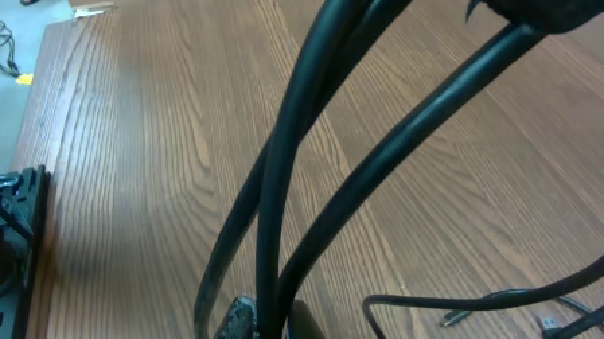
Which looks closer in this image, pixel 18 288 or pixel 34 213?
pixel 18 288

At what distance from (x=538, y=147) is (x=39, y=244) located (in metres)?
0.583

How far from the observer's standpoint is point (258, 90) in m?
0.621

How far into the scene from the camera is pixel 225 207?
1.621 feet

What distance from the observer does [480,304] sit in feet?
1.296

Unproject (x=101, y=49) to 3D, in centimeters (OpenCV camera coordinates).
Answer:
(-34.4, -20.7, 72.6)

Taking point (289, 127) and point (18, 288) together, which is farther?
point (18, 288)

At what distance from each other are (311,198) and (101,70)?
0.431 meters

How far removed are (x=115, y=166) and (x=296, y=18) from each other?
391mm

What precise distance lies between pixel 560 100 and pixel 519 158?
12.0cm

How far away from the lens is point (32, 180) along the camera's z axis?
521mm

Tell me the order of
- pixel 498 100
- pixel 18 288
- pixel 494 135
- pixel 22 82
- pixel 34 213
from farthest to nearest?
pixel 22 82 → pixel 498 100 → pixel 494 135 → pixel 34 213 → pixel 18 288

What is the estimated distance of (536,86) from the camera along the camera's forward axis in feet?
1.913

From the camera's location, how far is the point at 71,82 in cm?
67.1

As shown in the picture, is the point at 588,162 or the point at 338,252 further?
the point at 588,162

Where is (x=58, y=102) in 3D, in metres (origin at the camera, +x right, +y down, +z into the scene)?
(-0.371, -0.101, 0.641)

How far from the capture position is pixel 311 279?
43.1 cm

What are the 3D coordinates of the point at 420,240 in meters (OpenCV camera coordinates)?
(0.119, 0.071, 0.450)

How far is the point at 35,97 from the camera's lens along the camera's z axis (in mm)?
656

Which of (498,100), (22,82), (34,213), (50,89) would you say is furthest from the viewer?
(22,82)

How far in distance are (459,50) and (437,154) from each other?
21.1 cm

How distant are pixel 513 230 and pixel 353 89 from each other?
273 millimetres

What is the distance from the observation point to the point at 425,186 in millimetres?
493
